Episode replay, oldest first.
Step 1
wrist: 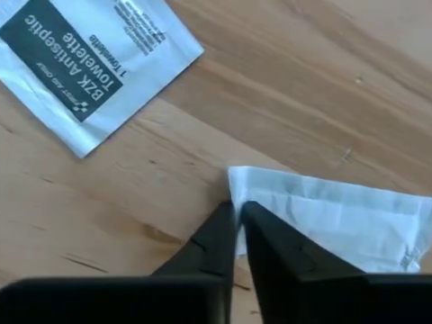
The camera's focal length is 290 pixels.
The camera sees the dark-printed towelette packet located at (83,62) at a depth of 3 inches.
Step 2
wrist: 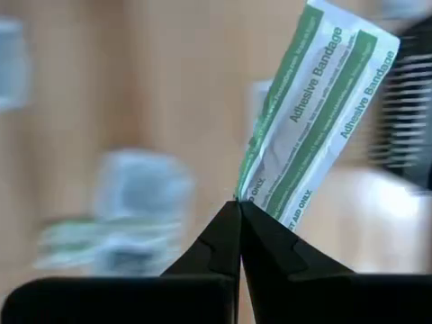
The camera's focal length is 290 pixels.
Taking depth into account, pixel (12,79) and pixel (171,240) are 6 inches apart.
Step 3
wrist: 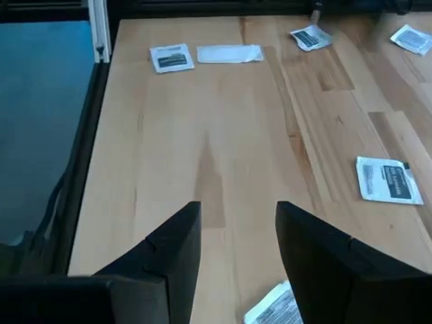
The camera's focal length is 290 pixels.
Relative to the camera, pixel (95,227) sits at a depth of 10 inches.
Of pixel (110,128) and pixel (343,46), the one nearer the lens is pixel (110,128).
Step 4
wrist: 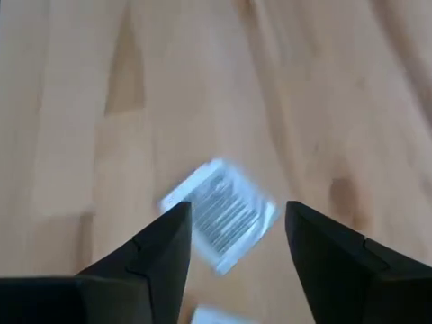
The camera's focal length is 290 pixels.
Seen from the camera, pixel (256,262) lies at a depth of 6 inches.
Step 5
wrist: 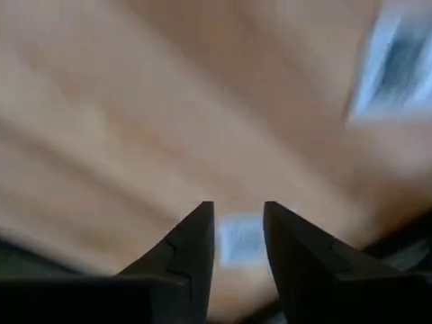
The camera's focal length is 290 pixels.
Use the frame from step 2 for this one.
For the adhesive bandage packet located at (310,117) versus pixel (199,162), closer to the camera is the adhesive bandage packet located at (310,117).
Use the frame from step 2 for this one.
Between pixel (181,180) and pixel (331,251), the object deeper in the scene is pixel (331,251).
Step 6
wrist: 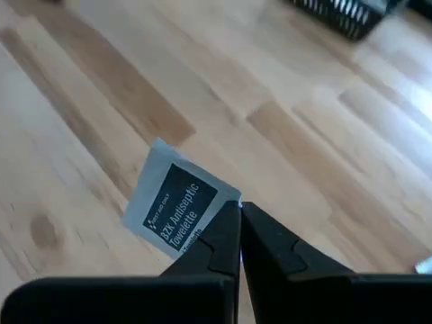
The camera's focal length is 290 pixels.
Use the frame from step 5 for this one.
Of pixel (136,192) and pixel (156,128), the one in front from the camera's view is pixel (156,128).
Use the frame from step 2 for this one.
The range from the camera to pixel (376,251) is 12 inches.
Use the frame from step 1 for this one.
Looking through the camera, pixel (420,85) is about 4 inches away.
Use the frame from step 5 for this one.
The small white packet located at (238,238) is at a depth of 9 inches.
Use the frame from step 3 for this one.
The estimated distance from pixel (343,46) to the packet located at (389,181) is 9 inches.
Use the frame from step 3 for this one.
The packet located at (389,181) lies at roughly 11 inches from the camera.
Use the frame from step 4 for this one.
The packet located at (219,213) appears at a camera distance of 7 inches.
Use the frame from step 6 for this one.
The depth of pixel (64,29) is 12 inches.
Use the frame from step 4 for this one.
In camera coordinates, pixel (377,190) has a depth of 7 inches.
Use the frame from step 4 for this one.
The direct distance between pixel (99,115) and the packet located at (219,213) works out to 4 inches.
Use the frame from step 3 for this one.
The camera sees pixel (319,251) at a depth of 3 inches.
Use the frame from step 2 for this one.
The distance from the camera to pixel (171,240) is 9 inches.
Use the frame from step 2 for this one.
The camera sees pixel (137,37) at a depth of 7 inches.
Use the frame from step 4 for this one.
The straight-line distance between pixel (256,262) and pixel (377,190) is 3 inches.
